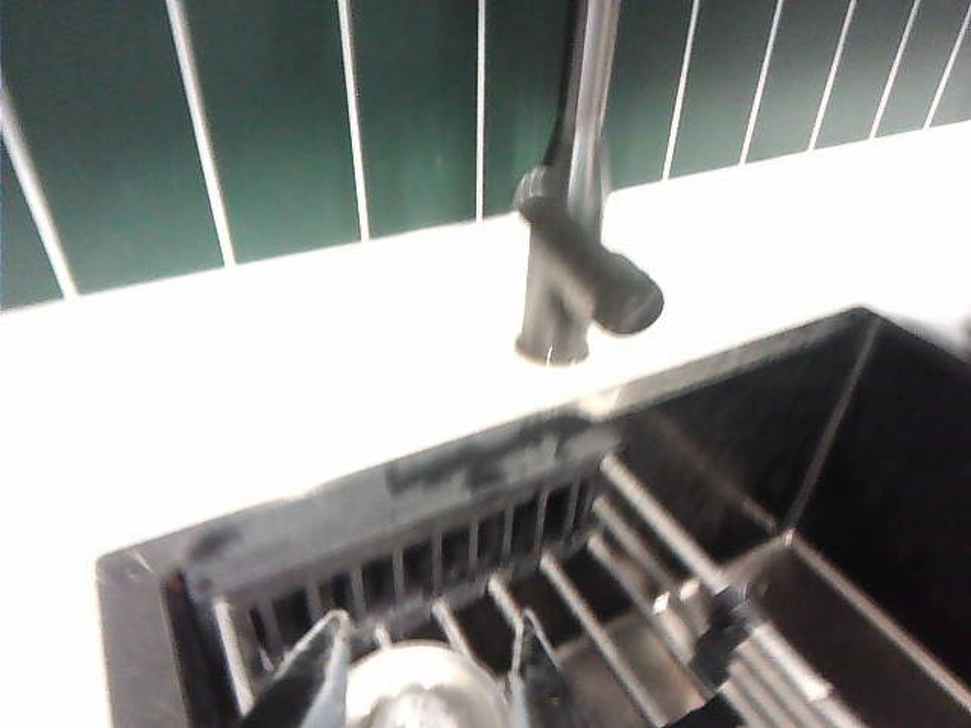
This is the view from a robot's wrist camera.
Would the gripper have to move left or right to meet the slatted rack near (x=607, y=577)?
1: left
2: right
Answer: 2
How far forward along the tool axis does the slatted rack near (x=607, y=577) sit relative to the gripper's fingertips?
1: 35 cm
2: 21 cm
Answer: 2
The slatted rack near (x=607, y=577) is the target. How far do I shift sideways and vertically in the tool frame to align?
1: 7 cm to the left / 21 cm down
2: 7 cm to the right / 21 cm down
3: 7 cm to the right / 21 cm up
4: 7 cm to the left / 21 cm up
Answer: 2
